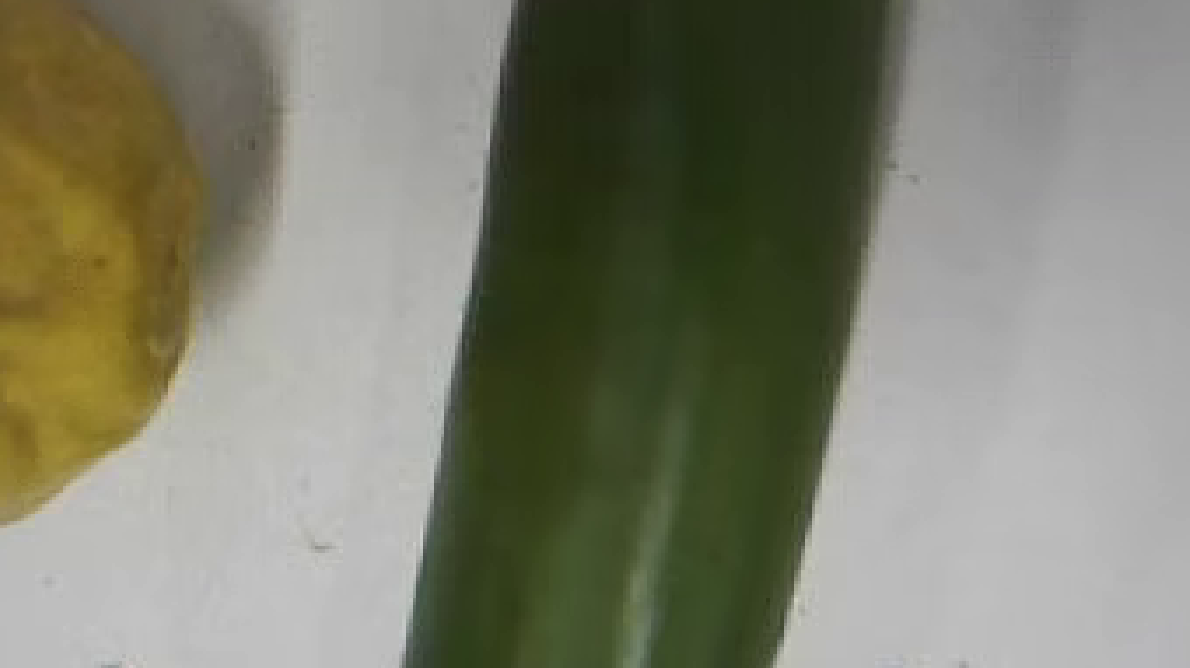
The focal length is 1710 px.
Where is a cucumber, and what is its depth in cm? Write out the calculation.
Position in the image: (694, 61)
Edges: (455, 377), (824, 442)
Span in the image = √((824 - 455)² + (442 - 377)²) = 375 px
Actual span ≈ 4.1 cm
Depth = focal length × actual span / span in the image = 1710 × 4.1 / 375 = 18.7 cm
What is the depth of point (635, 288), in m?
0.175
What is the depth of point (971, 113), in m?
0.202
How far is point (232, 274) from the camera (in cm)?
22.4
